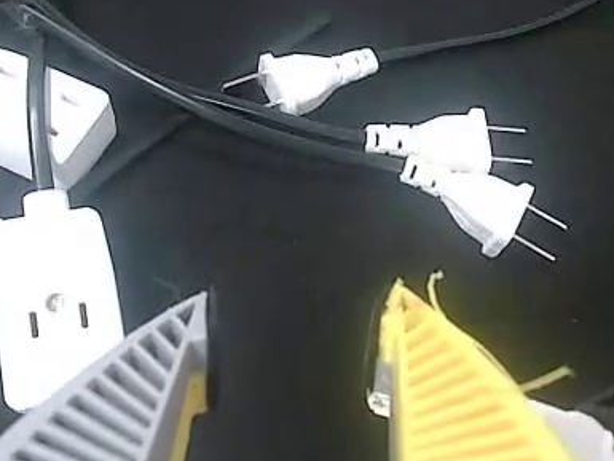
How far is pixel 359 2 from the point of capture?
266 millimetres

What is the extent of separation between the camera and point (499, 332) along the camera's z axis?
21.1 centimetres

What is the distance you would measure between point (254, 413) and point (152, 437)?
0.106 meters

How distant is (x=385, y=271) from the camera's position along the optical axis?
8.51 inches

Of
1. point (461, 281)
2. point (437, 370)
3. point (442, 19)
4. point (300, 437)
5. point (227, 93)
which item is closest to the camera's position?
point (437, 370)

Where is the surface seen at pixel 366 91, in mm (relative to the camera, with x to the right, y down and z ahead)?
(20, -47, 247)

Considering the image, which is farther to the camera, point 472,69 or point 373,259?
point 472,69

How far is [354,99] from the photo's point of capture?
0.804ft

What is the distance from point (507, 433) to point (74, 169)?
156mm

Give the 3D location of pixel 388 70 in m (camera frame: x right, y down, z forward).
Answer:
(0.028, -0.056, 0.252)

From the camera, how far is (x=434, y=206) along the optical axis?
0.228 meters

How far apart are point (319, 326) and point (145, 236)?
0.188 ft

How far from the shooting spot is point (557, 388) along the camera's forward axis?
0.205 m

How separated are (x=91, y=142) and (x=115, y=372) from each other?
0.403 ft

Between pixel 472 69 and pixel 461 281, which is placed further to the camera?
pixel 472 69

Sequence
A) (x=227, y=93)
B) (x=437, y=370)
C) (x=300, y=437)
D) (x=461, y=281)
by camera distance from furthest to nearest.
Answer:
(x=227, y=93), (x=461, y=281), (x=300, y=437), (x=437, y=370)

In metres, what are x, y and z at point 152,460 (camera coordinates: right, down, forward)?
(-0.019, 0.028, 0.089)

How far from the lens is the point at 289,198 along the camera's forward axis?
0.224 m

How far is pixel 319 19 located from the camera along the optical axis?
26.0cm

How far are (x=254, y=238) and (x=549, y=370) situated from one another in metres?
0.092

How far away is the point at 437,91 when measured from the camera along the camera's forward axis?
250 millimetres

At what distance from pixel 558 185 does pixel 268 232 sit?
0.096 meters

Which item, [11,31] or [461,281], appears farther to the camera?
[11,31]
